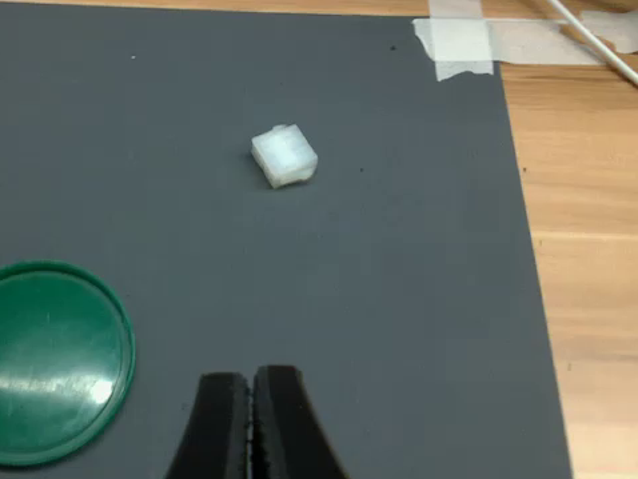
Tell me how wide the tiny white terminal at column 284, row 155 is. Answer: 2.6 cm
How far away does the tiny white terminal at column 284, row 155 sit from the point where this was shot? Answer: 38.3 cm
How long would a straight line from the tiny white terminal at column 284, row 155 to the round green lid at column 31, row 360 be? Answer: 14.8 cm
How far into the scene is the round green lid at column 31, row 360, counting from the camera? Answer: 33.9 cm
